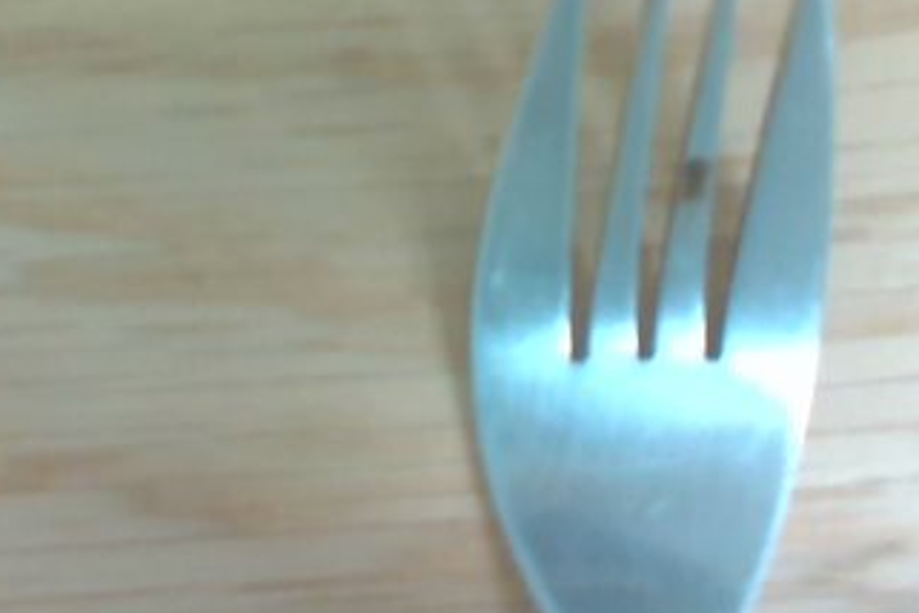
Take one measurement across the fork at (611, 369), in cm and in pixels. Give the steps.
Actual size ≈ 2.7 cm
Opposite edges: (474, 358), (811, 387)
Size in pixels = sqrt((811 - 474)^2 + (387 - 358)^2) = 338 px
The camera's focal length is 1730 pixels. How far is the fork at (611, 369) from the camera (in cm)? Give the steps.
Depth = focal length * actual size / size in pixels = 1730 * 2.7 / 338 = 13.8 cm
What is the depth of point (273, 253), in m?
0.15
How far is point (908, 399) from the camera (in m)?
0.15
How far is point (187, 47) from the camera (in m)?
0.14
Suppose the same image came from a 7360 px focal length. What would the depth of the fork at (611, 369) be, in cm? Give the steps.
Depth = focal length * actual size / size in pixels = 7360 * 2.7 / 338 = 58.8 cm
